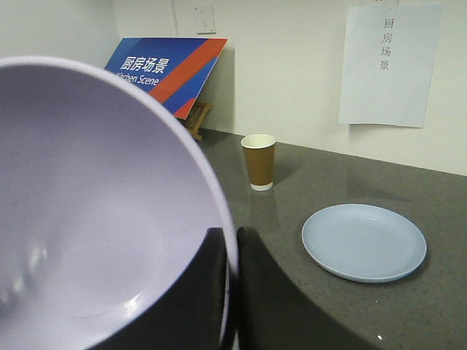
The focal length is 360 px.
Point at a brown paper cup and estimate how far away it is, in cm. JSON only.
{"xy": [258, 145], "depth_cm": 93.8}
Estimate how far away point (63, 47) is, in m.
1.32
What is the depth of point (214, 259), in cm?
9.3
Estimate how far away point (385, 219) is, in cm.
74.2
